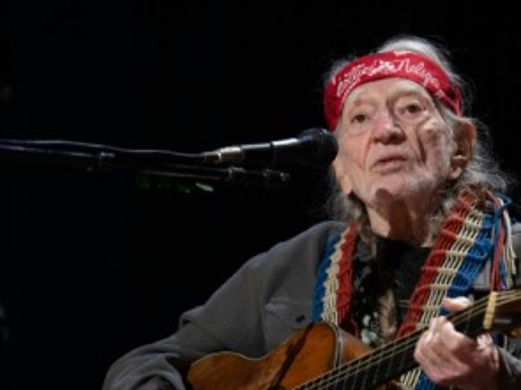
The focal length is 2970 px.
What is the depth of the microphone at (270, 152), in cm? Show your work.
Edges: (205, 162), (336, 143)
Physical size across the view ≈ 25.0 cm
Size in the image = √((336 - 205)² + (162 - 143)²) = 132 px
Distance = focal length × physical size / size in the image = 2970 × 25.0 / 132 = 562.5 cm
